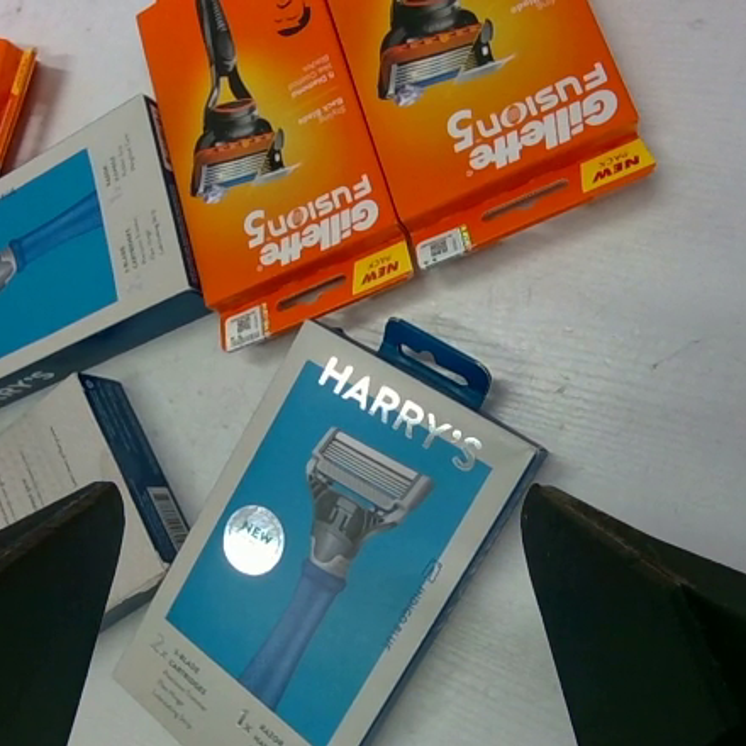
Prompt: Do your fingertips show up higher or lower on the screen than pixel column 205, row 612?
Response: higher

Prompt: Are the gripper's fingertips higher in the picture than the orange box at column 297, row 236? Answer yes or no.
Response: no

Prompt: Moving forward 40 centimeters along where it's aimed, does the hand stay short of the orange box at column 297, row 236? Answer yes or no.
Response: no

